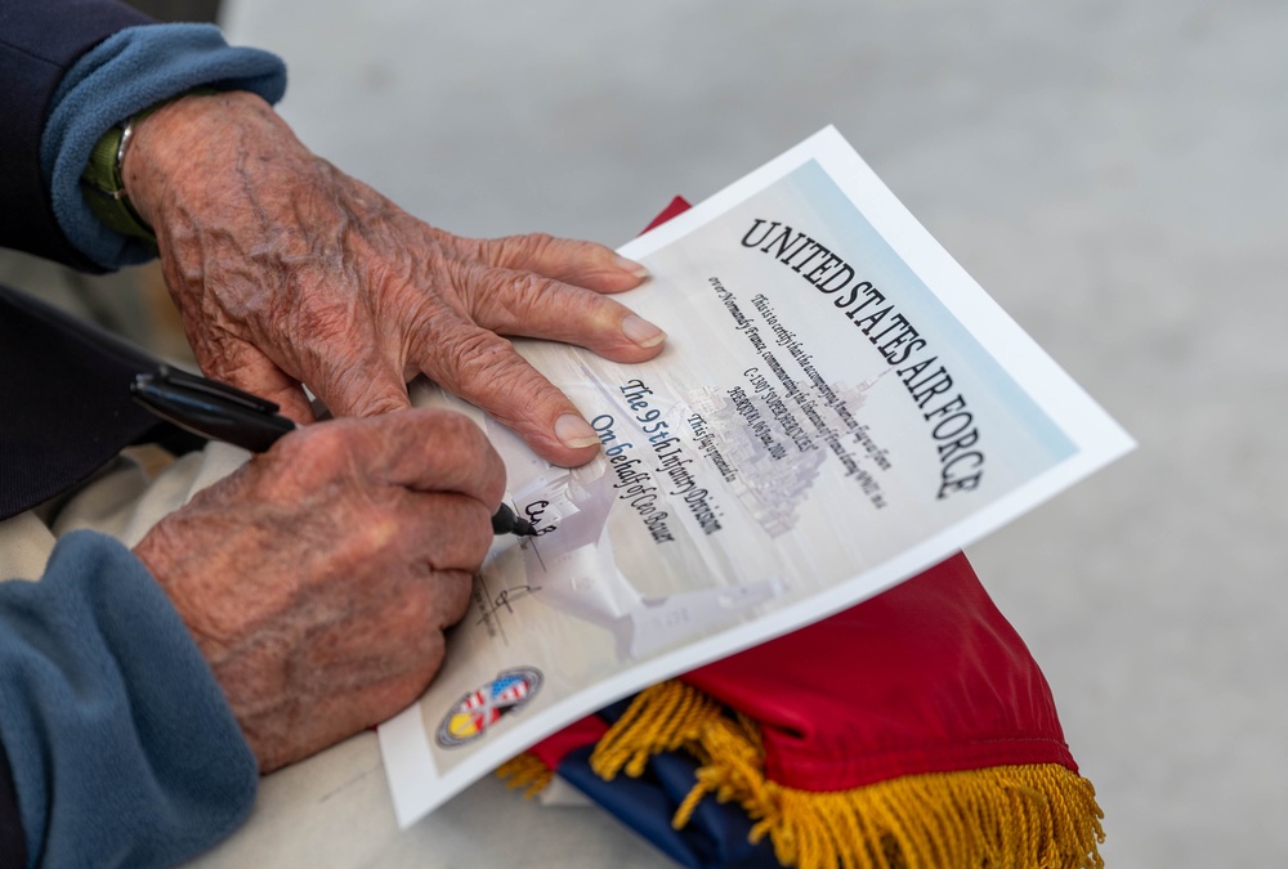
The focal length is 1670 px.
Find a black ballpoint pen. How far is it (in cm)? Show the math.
Pixel: (242, 420)
Edges: (134, 381), (532, 532)
Size in the image = sqrt((532 - 134)^2 + (532 - 381)^2) = 426 px
Actual size ≈ 13.0 cm
Depth = focal length * actual size / size in the image = 1670 * 13.0 / 426 = 51.0 cm
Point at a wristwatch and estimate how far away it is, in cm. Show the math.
Pixel: (113, 180)
Edges: (106, 225), (150, 106)
Size in the image = sqrt((150 - 106)^2 + (225 - 106)^2) = 127 px
Actual size ≈ 5.2 cm
Depth = focal length * actual size / size in the image = 1670 * 5.2 / 127 = 68.4 cm
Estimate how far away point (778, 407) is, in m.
0.567
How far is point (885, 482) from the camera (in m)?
0.528
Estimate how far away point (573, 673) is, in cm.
50.7
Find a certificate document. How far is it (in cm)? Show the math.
Pixel: (746, 458)
Edges: (385, 757), (967, 278)
Size in the image = sqrt((967 - 385)^2 + (757 - 278)^2) = 754 px
Actual size ≈ 24.6 cm
Depth = focal length * actual size / size in the image = 1670 * 24.6 / 754 = 54.5 cm
